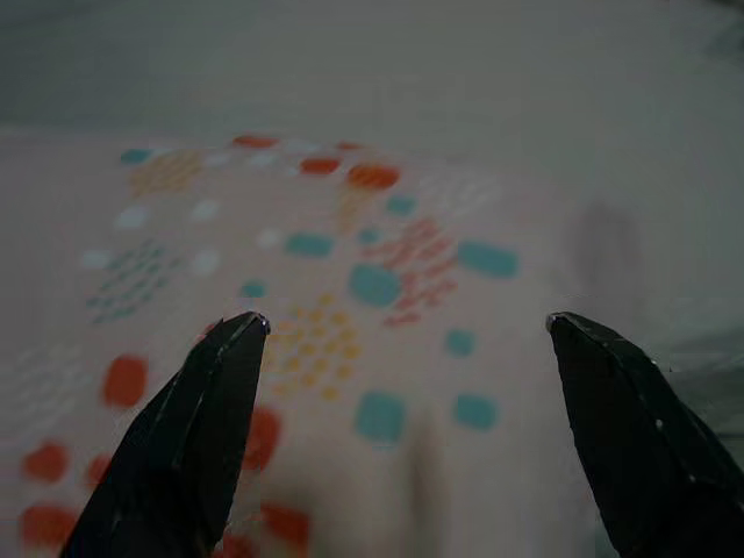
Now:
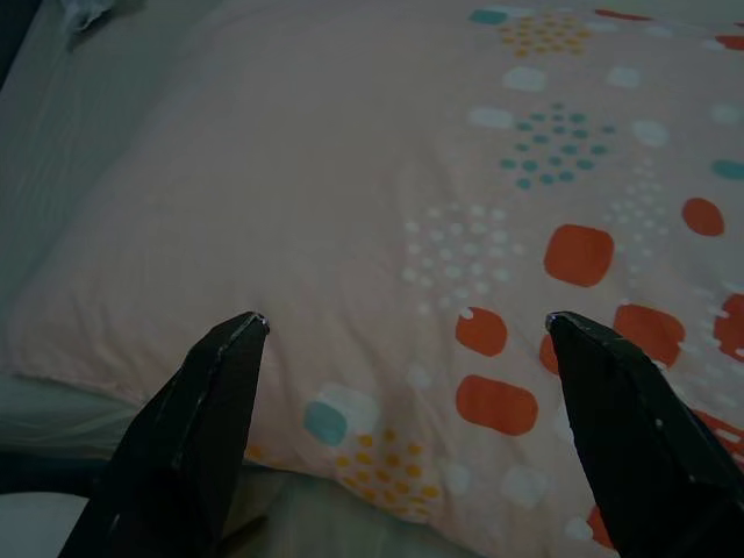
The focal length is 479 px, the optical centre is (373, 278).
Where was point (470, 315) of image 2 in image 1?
[40, 446]
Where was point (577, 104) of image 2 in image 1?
[160, 239]
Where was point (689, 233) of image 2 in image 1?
hidden
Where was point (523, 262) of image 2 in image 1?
[84, 393]
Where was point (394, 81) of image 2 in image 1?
[35, 230]
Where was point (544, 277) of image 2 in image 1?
[97, 404]
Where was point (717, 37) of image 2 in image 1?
[301, 162]
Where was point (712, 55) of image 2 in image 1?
[284, 180]
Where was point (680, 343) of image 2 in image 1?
hidden
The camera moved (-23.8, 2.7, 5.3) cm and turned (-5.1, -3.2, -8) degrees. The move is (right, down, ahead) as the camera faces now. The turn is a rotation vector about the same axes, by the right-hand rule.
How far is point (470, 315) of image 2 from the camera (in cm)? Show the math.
In image 1: (40, 446)
Lens distortion: small
With the camera's turn undone = (40, 446) rotated by (5.1, 3.2, 8) degrees = (69, 352)
Shift in x = 69 - 470 = -401 px
Pixels from centre = 69 - 373 = -304 px
Depth = (focal length * move right - pixels from centre * move ahead) / shift = (479 * (-23.8) - (-304) * 5.3) / (-401) = (-11400.2 - (-1611.2)) / (-401) = -9789 / (-401) = 24.4 cm
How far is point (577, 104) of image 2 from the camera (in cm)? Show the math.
In image 1: (160, 239)
Lens distortion: small
With the camera's turn undone = (160, 239) rotated by (5.1, 3.2, 8) degrees = (199, 170)
Shift in x = 199 - 577 = -378 px
Pixels from centre = 199 - 373 = -174 px
Depth = (focal length * move right - pixels from centre * move ahead) / shift = (479 * (-23.8) - (-174) * 5.3) / (-378) = (-11400.2 - (-922.2)) / (-378) = -10478 / (-378) = 27.7 cm
